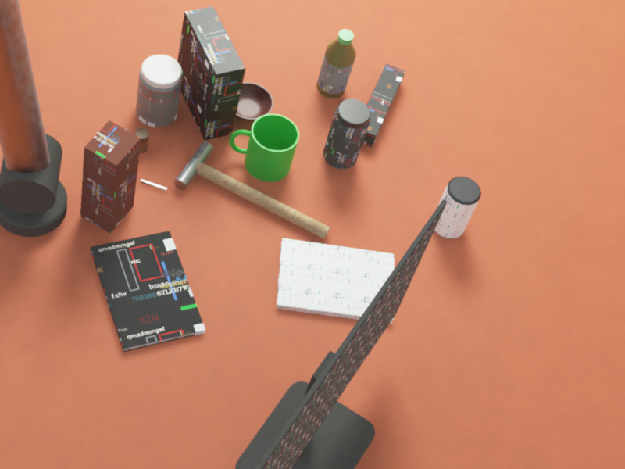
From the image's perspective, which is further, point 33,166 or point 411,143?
point 411,143

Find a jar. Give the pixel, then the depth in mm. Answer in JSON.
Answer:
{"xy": [158, 91], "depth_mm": 2404}

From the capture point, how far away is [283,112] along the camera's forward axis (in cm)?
257.9

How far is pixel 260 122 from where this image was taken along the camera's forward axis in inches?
96.33

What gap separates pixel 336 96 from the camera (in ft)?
8.595

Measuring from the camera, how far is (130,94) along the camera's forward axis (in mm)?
2534

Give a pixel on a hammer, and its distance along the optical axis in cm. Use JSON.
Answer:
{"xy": [244, 191], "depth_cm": 242.1}

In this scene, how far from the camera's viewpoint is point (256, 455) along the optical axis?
213.4cm

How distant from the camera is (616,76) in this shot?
2807 millimetres

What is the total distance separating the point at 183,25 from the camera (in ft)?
7.999

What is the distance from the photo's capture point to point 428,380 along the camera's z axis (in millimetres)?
2288

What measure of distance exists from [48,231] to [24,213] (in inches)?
2.64

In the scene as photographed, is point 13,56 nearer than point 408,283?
Yes

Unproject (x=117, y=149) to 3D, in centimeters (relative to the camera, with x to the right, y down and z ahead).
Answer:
(-33.5, -14.6, 219.2)

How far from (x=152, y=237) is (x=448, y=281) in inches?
22.16

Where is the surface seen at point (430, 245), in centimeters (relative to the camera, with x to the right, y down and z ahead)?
(22.6, 2.2, 245.6)

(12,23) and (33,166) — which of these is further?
(33,166)

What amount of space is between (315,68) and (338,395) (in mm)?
829

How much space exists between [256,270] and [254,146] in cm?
24.1
